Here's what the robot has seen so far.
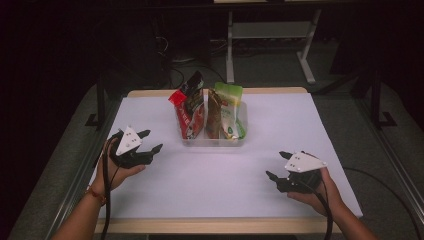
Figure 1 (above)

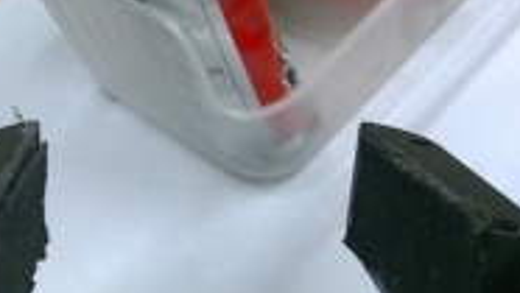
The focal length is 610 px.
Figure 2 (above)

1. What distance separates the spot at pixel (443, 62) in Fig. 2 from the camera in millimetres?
I'd estimate 280 millimetres.
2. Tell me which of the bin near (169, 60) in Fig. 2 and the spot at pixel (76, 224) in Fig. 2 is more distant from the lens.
The spot at pixel (76, 224) in Fig. 2.
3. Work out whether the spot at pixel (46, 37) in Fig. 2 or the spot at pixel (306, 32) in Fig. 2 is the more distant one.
The spot at pixel (46, 37) in Fig. 2 is deeper.
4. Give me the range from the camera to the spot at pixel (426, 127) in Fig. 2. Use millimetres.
Close to 259 millimetres.
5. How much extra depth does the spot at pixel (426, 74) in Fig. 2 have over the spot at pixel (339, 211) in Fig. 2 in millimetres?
Estimated 36 millimetres.
